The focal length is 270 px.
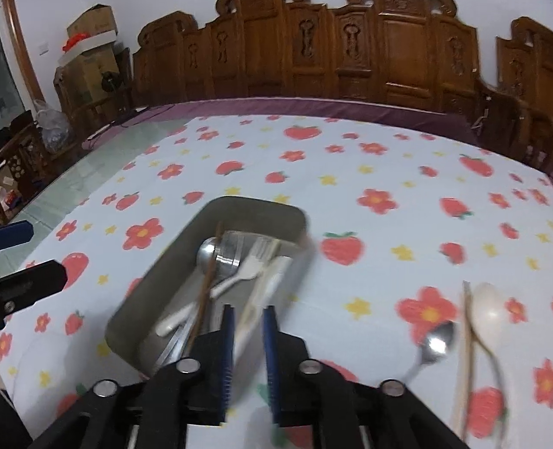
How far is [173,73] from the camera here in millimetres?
1443

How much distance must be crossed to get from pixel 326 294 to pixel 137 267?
237mm

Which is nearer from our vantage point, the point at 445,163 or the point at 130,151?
the point at 445,163

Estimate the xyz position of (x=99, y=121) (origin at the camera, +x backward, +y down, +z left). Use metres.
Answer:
(-1.434, -0.738, 1.167)

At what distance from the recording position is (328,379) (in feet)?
0.230

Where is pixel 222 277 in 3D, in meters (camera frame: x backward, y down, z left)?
(-0.279, 0.056, 0.057)

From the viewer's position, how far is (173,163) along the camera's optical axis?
0.532 metres

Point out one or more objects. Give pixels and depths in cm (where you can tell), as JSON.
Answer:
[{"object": "white spoon", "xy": [490, 320]}, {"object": "small metal spoon", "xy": [431, 348], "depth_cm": 18.4}, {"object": "pale chopstick", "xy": [466, 359], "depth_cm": 17.9}]

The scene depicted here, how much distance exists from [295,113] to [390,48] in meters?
0.568

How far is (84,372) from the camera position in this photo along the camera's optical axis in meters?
0.198

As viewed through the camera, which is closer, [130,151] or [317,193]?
[317,193]

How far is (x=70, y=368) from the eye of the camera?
0.199m

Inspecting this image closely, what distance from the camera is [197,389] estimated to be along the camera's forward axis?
2.55 inches

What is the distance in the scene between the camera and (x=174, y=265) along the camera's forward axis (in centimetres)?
26.3

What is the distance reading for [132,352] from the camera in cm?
20.7

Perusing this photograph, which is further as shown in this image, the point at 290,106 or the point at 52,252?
the point at 290,106

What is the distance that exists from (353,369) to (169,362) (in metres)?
0.165

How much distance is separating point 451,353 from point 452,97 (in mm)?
1156
